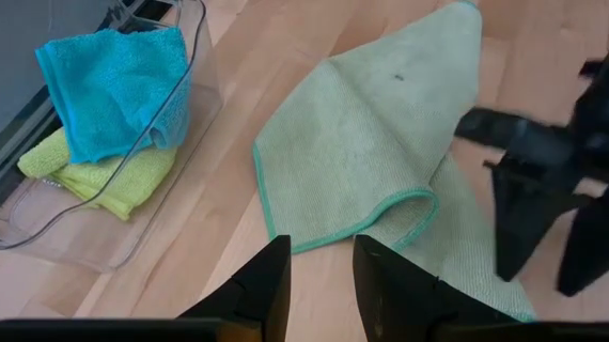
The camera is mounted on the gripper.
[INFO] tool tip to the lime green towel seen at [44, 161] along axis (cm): 22.4
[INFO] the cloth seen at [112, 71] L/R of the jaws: left
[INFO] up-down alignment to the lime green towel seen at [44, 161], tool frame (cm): 2.7 down
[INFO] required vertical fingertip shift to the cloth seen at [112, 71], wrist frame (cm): 5.5 up
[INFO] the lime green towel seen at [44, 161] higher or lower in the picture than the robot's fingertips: higher
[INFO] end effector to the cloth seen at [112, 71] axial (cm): 25.5
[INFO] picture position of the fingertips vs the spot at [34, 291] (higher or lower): higher
